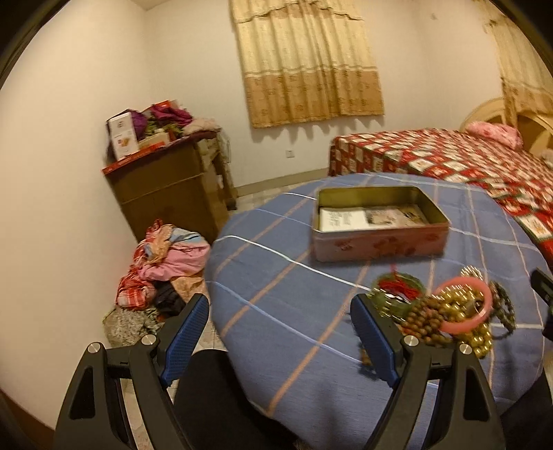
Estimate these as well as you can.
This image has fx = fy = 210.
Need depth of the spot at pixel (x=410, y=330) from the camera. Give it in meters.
0.145m.

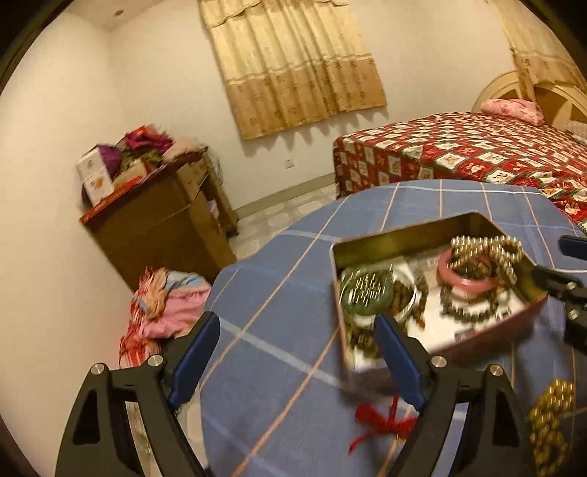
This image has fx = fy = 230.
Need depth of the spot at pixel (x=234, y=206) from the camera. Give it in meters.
2.146m.

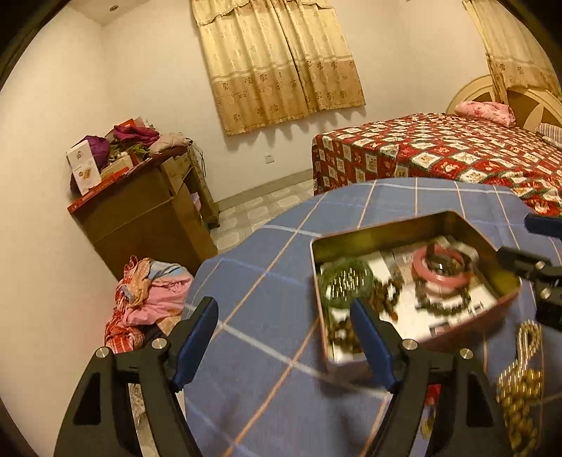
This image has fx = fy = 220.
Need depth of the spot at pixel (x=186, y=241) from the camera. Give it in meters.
1.003m.

